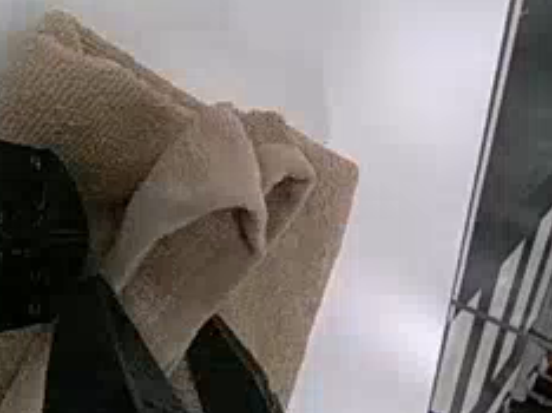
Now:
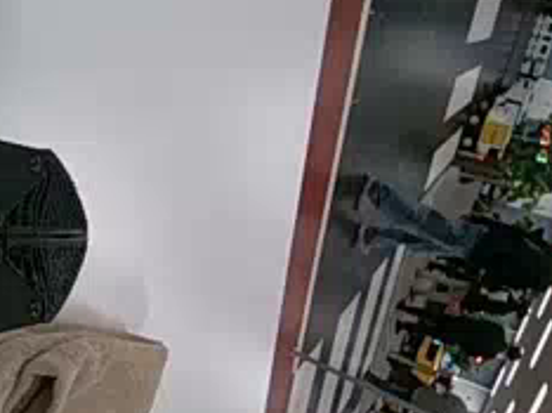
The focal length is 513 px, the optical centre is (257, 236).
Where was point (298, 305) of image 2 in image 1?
hidden
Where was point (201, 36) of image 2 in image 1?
out of view
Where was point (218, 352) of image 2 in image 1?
[401, 229]
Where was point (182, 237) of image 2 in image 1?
[369, 45]
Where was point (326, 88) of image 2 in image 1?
hidden
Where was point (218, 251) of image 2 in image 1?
[408, 83]
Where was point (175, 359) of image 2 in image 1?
[356, 222]
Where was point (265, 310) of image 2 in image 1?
[454, 190]
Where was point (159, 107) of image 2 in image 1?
out of view
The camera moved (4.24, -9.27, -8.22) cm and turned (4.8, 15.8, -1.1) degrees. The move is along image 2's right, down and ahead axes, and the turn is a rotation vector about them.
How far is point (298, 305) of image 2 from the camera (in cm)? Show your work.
Match in image 1: hidden, so can't triangulate
Depth ≈ 352.2 cm
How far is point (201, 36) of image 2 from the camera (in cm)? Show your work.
Match in image 1: out of view, so can't triangulate
Depth ≈ 35.3 cm
